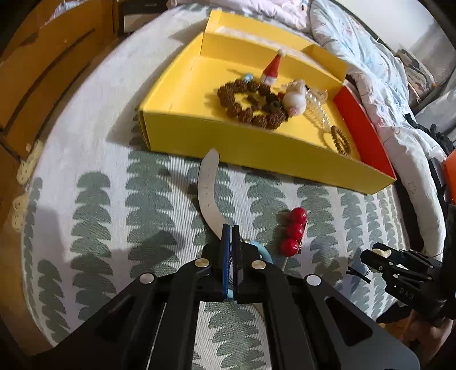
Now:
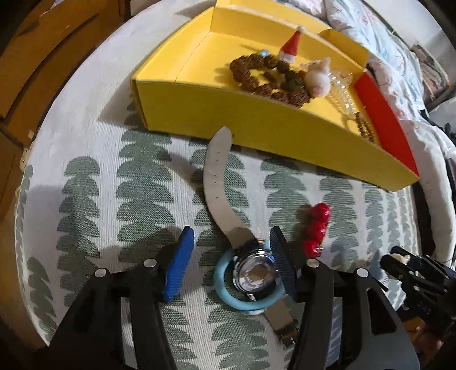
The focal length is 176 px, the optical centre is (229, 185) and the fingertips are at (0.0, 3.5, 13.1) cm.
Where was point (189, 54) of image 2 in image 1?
[183, 80]
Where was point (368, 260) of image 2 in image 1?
[349, 257]
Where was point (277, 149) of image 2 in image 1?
[257, 164]
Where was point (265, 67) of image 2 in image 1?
[248, 91]
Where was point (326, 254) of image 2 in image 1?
[306, 252]
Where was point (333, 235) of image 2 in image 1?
[311, 235]
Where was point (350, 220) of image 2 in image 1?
[327, 221]
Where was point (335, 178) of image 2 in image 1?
[312, 186]
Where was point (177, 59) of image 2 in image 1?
[174, 89]
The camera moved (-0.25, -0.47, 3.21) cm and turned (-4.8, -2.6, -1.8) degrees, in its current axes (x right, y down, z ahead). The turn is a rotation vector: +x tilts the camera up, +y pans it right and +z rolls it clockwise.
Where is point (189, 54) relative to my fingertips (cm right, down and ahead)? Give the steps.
Match in image 1: (183, 80)
Lens distortion: too large to triangulate
Depth by eye ≈ 17.2 cm
Right of the camera ≈ -4.9 cm
Down from the camera ≈ -16.5 cm
Offset = (right, down, depth) - fingertips = (-4.9, -16.5, 17.2) - (0.0, 3.5, 13.1) = (-4.9, -20.0, 4.1) cm
Between the fingers? no
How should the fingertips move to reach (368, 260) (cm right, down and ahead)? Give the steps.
Match in image 1: (349, 257)
Lens distortion: too large to triangulate
Depth by eye ≈ 15.2 cm
Right of the camera ≈ 17.2 cm
Down from the camera ≈ 9.3 cm
Offset = (right, down, depth) - fingertips = (17.2, 9.3, 15.2) - (0.0, 3.5, 13.1) = (17.2, 5.8, 2.1) cm
Between the fingers? no
